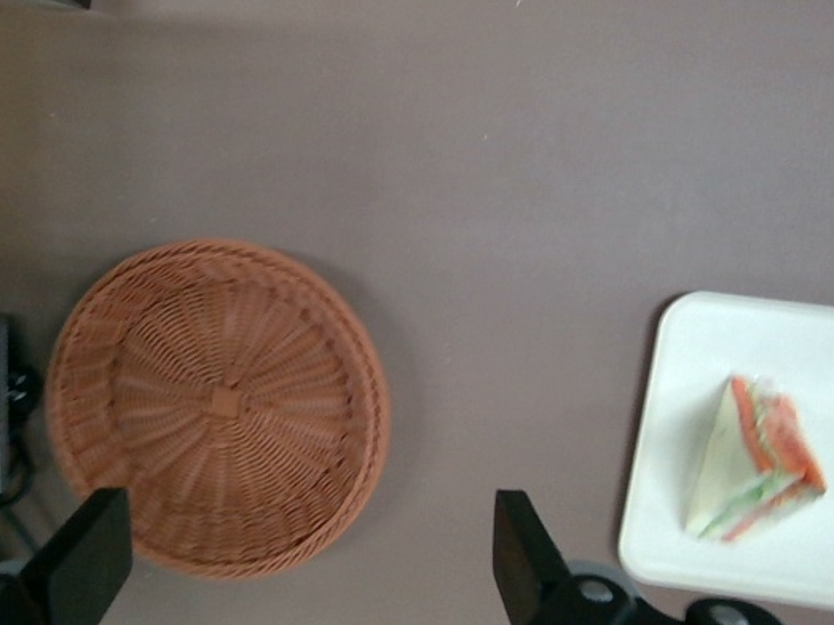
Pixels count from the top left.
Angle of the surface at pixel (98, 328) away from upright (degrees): 32 deg
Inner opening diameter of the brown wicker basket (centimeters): 27.3 cm
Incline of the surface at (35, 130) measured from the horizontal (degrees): 0 deg
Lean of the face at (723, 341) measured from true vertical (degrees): 89 deg
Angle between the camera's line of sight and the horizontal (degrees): 81 deg
